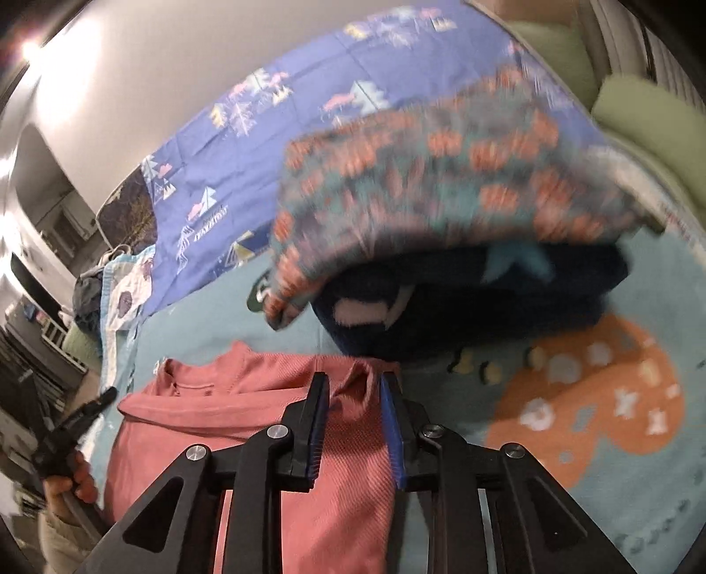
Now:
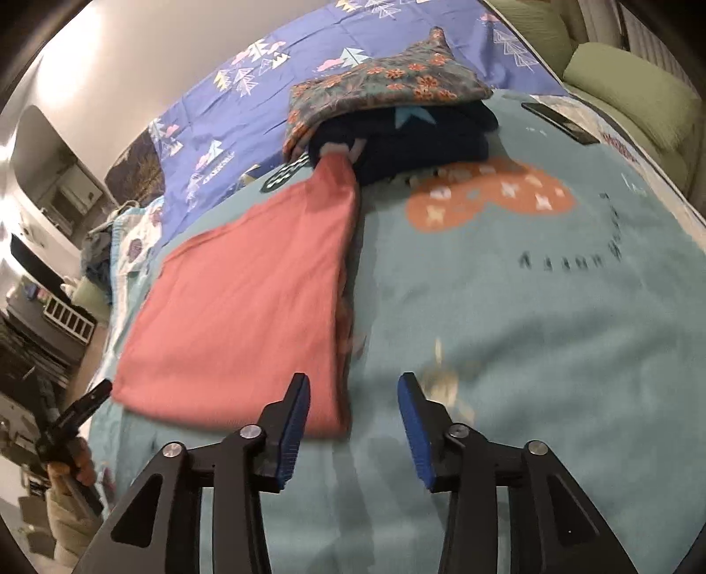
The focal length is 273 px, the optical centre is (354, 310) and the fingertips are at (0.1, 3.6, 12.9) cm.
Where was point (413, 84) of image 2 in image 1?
[526, 197]
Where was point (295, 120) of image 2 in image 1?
[287, 238]
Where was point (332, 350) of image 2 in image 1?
out of view
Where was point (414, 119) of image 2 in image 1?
[516, 268]
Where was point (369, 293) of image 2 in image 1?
out of view
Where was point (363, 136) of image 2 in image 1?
[412, 282]
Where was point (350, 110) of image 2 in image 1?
[402, 252]
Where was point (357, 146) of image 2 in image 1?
[400, 300]
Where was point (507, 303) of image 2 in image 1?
out of view
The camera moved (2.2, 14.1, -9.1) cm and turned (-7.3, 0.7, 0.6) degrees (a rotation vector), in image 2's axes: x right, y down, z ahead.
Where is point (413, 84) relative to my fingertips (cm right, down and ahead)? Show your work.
In image 1: (526, 197)
Lens distortion: noticeable, but triangulation still works here
Without the rotation = (526, 197) rotated by (7.3, -0.7, -0.6) degrees = (531, 153)
Parallax in x = 531 - 413 = 118 px
Pixels from centre = 531 - 354 = 177 px
Depth = (focal length × move right - pixels from centre × move ahead) / parallax = (273 × 2.2 - 177 × (-9.1)) / 118 = (600.6 - (-1610.7)) / 118 = 2211.3 / 118 = 18.7 cm
Right of the camera ≈ 5.6 cm
Down from the camera ≈ -21.2 cm
Offset = (right, down, depth) - fingertips = (5.6, -21.2, 18.7) - (0.1, 3.6, 12.9) = (5.5, -24.8, 5.8) cm
Between the fingers? no
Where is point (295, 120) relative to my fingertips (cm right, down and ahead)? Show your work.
In image 1: (287, 238)
Lens distortion: too large to triangulate
Depth by eye ≈ 23.3 cm
Right of the camera ≈ -6.2 cm
Down from the camera ≈ -20.1 cm
Offset = (right, down, depth) - fingertips = (-6.2, -20.1, 23.3) - (0.1, 3.6, 12.9) = (-6.3, -23.7, 10.4) cm
Between the fingers? no
